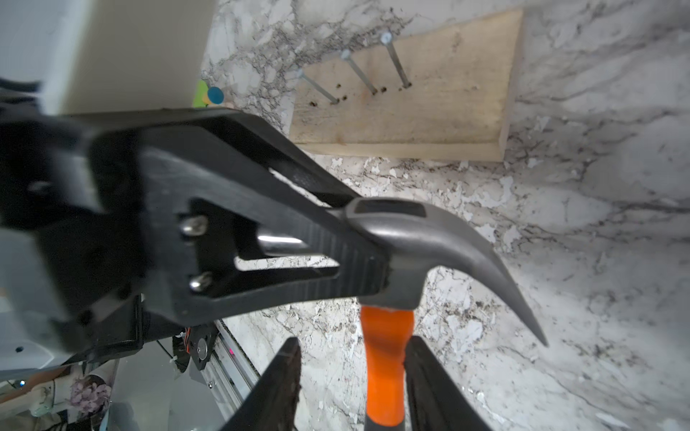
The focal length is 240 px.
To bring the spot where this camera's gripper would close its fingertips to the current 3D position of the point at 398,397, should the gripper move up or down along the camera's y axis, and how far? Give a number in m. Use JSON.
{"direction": "down", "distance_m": 0.019}

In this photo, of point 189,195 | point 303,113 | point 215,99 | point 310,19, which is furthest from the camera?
point 215,99

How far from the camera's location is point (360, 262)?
0.223ft

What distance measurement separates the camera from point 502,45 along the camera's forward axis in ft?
0.488

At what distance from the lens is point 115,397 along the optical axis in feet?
2.026

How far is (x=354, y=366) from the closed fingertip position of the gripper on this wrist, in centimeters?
16.1

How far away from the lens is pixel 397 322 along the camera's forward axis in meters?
0.089

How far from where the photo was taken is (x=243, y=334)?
1.118 ft

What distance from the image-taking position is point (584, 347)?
0.467 ft

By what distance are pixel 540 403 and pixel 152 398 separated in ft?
2.155

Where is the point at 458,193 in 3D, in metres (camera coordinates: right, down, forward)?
(0.090, -0.015, 0.193)

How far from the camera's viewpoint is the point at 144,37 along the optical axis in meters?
0.073

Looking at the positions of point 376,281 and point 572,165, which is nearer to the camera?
point 376,281

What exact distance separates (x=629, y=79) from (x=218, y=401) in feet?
1.724

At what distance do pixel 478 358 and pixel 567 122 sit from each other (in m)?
0.162

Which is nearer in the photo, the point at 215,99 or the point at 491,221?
the point at 491,221

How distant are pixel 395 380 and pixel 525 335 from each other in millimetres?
117

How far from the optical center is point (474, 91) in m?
0.156

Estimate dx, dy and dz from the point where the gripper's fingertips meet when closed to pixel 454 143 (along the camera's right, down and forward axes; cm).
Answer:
(7.2, -9.4, 6.6)

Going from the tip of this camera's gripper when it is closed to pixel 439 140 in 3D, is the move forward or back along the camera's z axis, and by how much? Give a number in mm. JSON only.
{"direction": "forward", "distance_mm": 71}

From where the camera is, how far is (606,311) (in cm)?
13.9

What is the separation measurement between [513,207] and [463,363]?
0.112 m

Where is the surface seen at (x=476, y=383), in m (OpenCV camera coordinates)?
(0.092, 0.112, 0.172)

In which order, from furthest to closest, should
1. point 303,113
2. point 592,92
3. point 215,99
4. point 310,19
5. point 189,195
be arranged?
1. point 215,99
2. point 310,19
3. point 303,113
4. point 592,92
5. point 189,195

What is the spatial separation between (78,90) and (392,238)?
94 millimetres

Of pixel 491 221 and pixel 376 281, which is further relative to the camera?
pixel 491 221

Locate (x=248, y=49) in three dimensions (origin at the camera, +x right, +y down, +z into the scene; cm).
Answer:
(-16.9, -26.5, 41.7)
